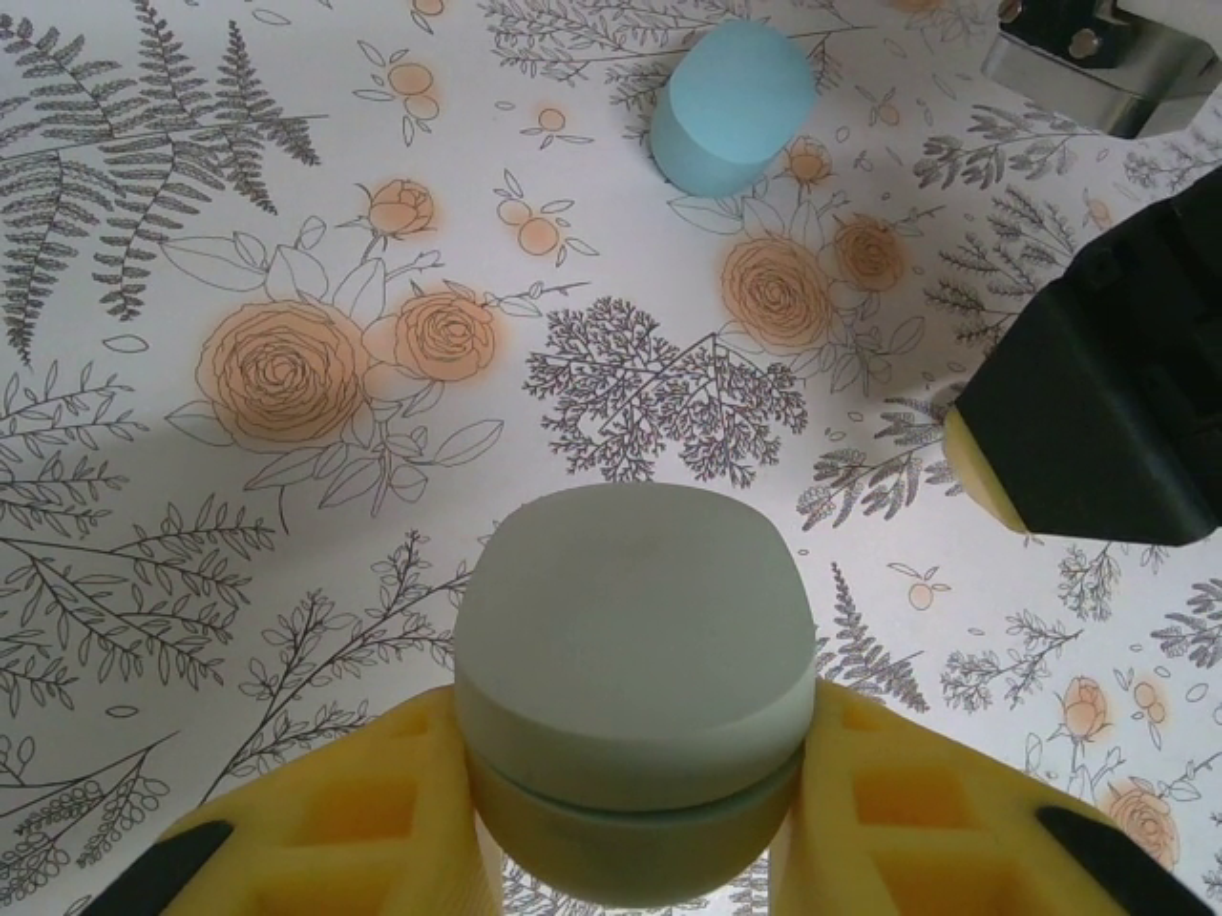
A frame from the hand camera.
d(the sky-blue rounded block at <736, 100>, the pale grey-green oval pod at <634, 634>): 7.8 in
the sky-blue rounded block at <736, 100> width across: 1.5 in
approx. length of the sky-blue rounded block at <736, 100>: 2.3 in
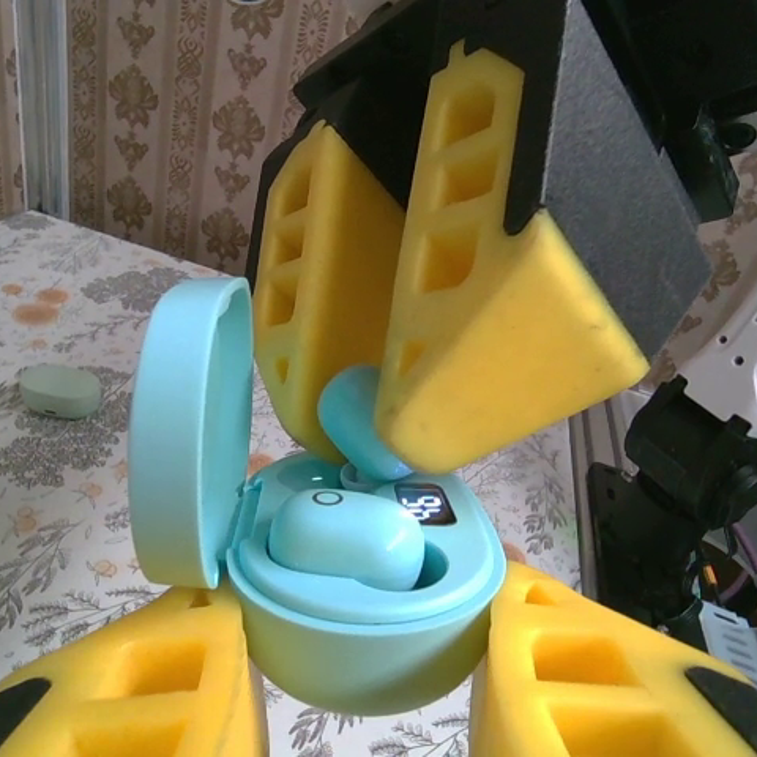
d(the earbud at <328, 532>, the small display at <428, 503>): 1.0 in
the earbud at <328, 532> width across: 0.5 in
approx. length of the earbud at <328, 532>: 0.8 in
